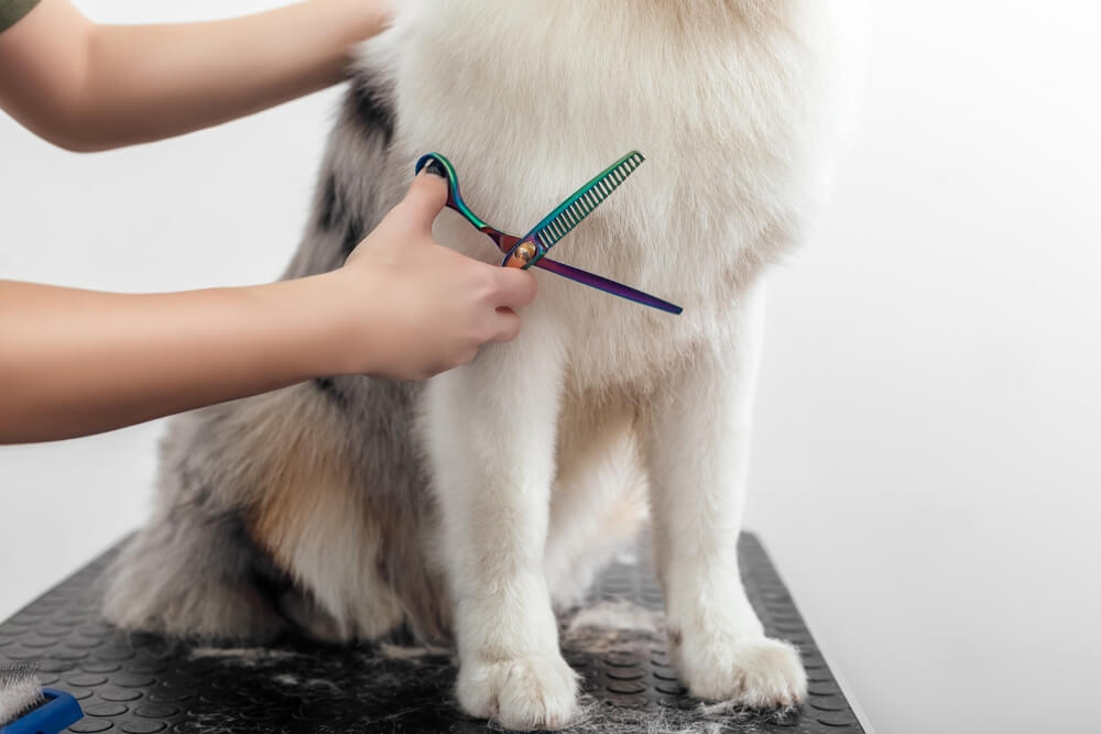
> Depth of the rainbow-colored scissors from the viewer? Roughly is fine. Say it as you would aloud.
thirty-six inches
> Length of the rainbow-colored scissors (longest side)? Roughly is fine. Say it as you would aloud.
seven inches
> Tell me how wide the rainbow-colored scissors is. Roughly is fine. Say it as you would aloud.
three inches
